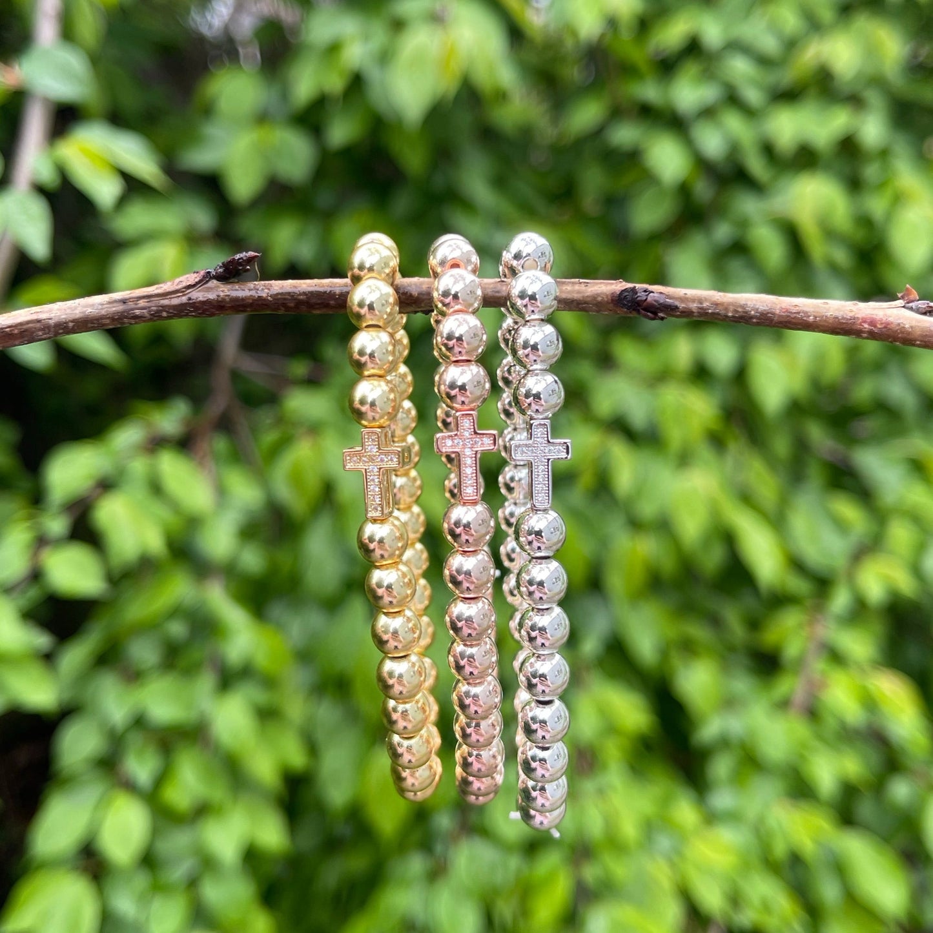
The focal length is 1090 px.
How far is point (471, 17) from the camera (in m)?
0.182
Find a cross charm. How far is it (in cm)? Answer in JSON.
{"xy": [467, 453], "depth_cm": 12.5}
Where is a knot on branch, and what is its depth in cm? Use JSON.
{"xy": [645, 302], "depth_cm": 12.7}
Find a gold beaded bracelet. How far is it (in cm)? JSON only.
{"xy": [390, 518], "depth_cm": 12.7}
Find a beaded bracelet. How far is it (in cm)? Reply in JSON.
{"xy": [536, 527], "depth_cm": 12.5}
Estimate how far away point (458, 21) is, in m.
0.181
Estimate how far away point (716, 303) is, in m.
0.131
